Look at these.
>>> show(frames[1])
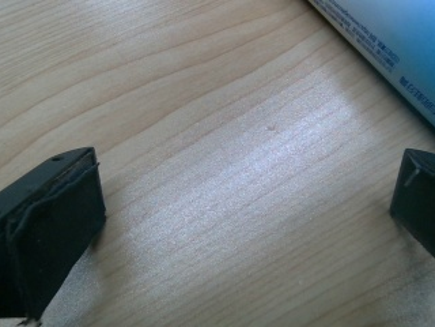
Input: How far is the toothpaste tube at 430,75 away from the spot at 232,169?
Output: 7.3 cm
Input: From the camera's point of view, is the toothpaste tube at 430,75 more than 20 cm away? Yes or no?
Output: No
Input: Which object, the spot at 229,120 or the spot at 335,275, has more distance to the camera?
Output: The spot at 229,120
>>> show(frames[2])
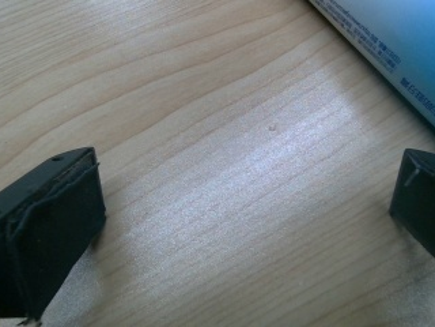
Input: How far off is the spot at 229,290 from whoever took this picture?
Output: 9.1 cm
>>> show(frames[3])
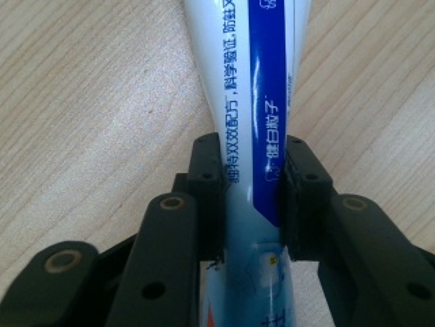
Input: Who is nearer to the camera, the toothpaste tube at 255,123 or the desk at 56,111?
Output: The toothpaste tube
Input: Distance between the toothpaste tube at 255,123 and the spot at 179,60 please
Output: 5.1 cm
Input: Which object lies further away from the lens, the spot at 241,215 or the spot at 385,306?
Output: The spot at 241,215
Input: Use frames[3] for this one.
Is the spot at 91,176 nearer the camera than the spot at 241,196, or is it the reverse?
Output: The spot at 241,196
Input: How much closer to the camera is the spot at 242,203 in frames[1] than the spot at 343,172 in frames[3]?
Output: 2.3 cm
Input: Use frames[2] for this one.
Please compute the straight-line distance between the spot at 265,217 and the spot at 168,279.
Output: 3.7 cm
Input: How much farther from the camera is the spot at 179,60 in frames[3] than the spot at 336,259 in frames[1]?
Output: 2.4 cm
